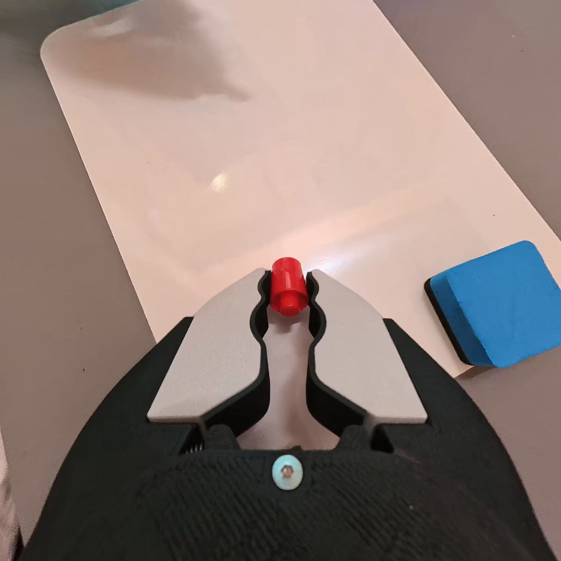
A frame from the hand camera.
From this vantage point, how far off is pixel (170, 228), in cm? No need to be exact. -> 16 cm.
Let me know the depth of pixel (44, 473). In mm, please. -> 129 mm.
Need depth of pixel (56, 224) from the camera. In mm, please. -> 162 mm.
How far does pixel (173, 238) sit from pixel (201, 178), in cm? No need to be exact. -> 4 cm.
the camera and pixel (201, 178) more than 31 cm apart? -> No.
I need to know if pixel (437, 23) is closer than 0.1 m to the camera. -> No.
